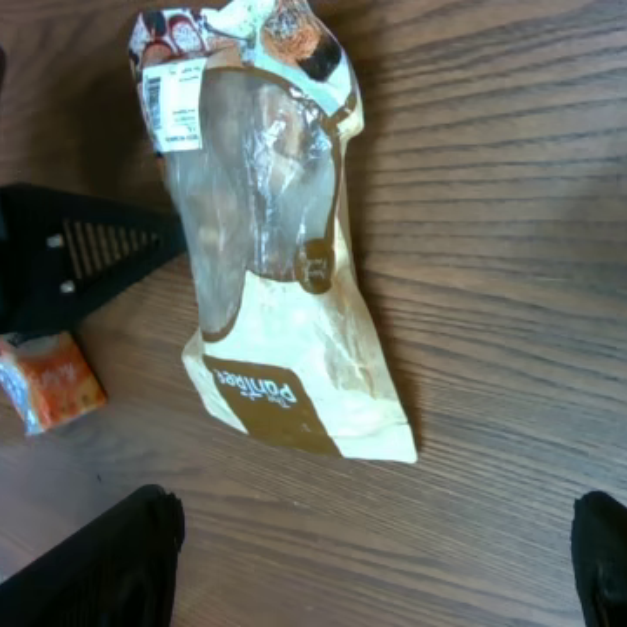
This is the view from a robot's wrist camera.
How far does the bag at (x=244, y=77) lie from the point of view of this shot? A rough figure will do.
roughly 24 cm
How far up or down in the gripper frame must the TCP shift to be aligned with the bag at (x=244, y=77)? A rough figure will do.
up by 6 cm
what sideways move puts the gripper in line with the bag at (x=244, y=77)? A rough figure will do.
left by 6 cm
